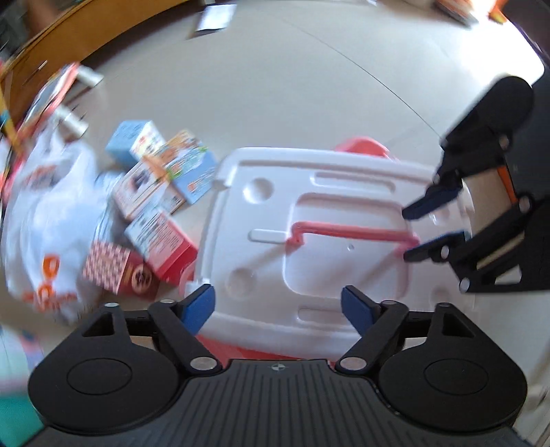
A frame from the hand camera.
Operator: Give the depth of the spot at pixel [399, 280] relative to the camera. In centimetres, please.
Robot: 19.0 cm
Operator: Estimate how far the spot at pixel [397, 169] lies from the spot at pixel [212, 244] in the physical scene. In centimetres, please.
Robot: 18.5 cm
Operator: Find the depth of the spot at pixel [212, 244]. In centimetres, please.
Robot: 22.0 cm
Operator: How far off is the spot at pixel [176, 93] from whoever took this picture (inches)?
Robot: 22.4 in
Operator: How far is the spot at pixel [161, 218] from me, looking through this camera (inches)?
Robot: 14.2 in
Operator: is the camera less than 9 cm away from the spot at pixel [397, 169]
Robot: no
